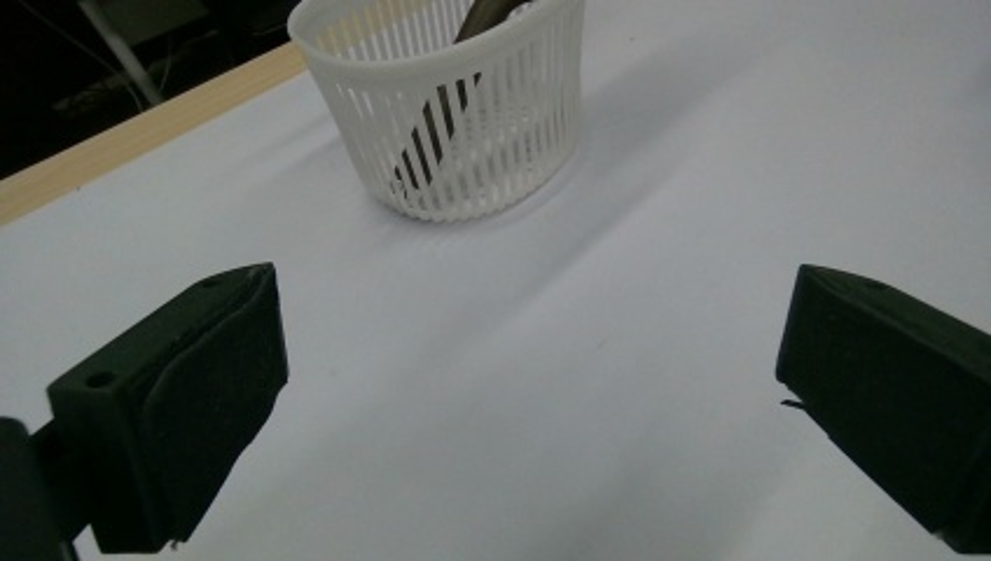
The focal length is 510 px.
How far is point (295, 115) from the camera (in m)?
0.33
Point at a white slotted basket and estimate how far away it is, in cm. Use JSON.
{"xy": [456, 113], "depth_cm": 20.1}
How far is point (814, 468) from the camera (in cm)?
17.0
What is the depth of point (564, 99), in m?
0.24
